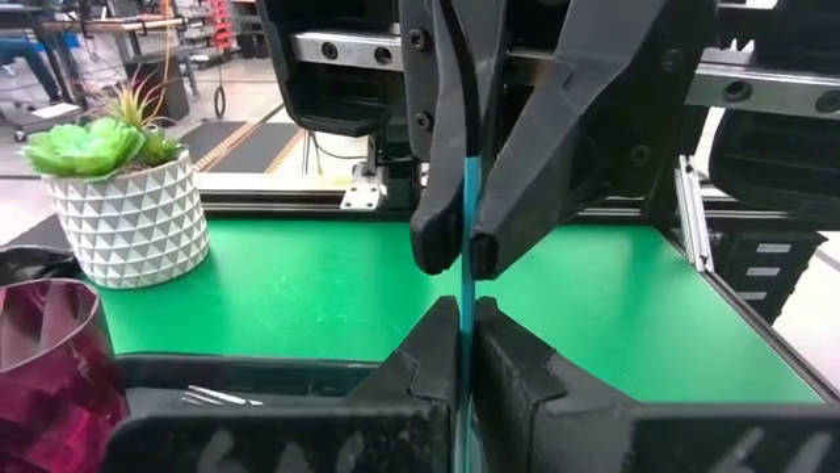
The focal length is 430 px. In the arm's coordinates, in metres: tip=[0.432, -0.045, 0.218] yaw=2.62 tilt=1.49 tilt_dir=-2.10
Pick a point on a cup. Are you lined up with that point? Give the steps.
Cup: pixel (47, 375)
Going straight down, the gripper lands at: (463, 314)
Error right in the picture ~ -0.230 m
Error up in the picture ~ 0.101 m (measured in the arm's xy plane; from this camera angle, the point appears below the landing spot)
Picture right, in the arm's axes = (cos(yaw), sin(yaw)) = (cos(2.62), sin(2.62)) = (-0.867, 0.498)
Picture up, in the arm's axes = (-sin(yaw), cos(yaw)) = (-0.498, -0.867)
Move = error right * picture right + error up * picture up = -0.230 * (-0.867, 0.498) + 0.101 * (-0.498, -0.867) = (0.149, -0.202) m
Goal = tip + move = (0.432, -0.045) + (0.149, -0.202) = (0.581, -0.247) m
Distance to move = sqrt(0.149**2 + (-0.202)**2) = 0.251 m
Lined up (within 0.02 m)? 0.251 >= 0.02, so no
